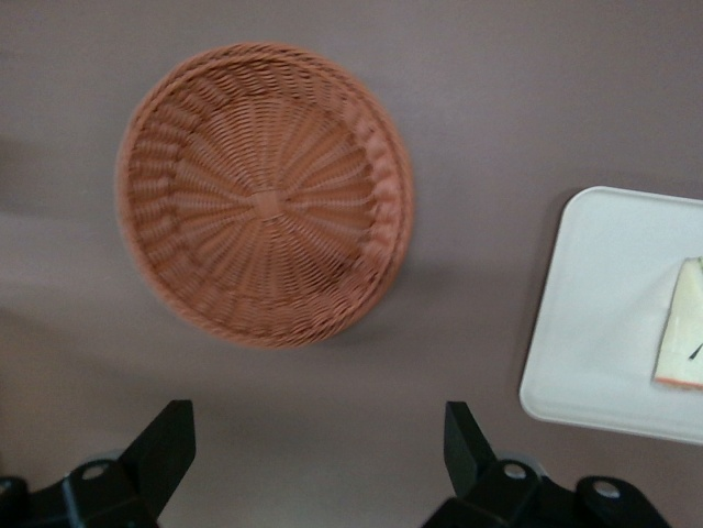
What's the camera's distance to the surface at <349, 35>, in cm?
The depth is 42.5 cm.
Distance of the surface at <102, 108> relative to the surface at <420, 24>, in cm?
Best guess: 34.5 cm.
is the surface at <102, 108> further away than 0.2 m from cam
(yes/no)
Yes
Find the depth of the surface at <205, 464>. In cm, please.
The depth is 53.9 cm.
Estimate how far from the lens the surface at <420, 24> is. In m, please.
Estimated at 0.420 m.
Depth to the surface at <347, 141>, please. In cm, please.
I'd say 43.5 cm.
